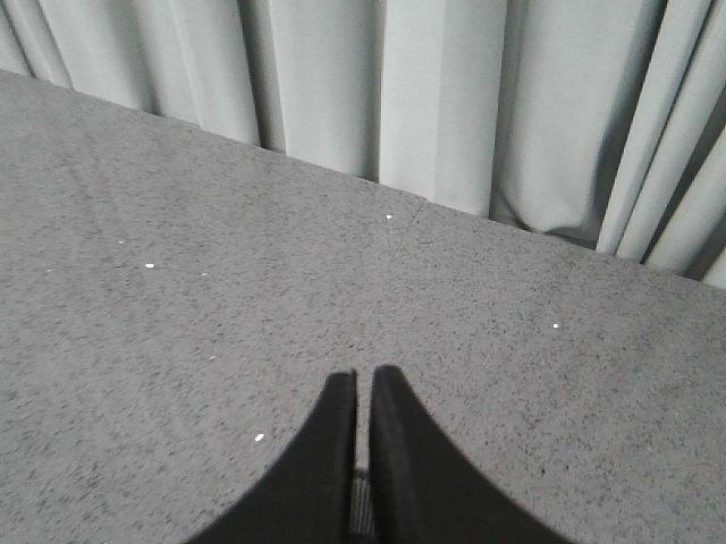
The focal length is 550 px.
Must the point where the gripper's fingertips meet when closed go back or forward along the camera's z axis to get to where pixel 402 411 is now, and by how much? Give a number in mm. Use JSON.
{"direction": "back", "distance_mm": 25}

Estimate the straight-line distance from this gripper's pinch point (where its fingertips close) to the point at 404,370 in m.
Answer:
0.354

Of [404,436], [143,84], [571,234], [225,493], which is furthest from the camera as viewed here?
[143,84]

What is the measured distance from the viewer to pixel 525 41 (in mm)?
508

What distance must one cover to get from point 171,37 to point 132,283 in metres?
0.297

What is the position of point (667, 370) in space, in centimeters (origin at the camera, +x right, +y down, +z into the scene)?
(25.5, 9.3, 47.5)

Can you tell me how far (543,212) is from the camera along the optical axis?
0.622 metres

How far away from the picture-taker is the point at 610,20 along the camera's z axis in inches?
18.14

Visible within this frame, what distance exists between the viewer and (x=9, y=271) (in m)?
0.519

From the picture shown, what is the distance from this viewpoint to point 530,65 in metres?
0.520

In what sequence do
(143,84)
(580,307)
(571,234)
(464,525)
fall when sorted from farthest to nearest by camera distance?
1. (143,84)
2. (571,234)
3. (580,307)
4. (464,525)

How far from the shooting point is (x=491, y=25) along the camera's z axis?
0.480 m

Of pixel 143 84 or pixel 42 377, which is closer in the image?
pixel 42 377

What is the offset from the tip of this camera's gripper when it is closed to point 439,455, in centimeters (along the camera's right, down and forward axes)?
(1.0, -0.4, -3.8)

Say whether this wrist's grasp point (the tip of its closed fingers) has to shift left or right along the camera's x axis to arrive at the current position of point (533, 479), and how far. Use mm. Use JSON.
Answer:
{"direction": "right", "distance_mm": 119}

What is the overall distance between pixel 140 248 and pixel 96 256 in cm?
3.9

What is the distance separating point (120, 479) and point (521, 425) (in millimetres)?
296

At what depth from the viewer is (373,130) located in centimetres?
62.3

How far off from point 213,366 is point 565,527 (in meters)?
0.288

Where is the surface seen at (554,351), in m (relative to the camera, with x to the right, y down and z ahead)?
(0.162, 0.080, 0.483)

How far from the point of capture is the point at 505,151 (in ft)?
1.927

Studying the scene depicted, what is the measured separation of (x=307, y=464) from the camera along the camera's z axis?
3.07 inches

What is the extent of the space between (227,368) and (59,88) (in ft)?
1.699

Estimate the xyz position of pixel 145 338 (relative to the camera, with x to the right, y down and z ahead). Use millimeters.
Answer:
(-188, 66, 474)

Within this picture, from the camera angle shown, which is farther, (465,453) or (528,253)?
(528,253)

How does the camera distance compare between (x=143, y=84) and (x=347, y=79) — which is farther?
(x=143, y=84)

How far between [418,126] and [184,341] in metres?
0.305
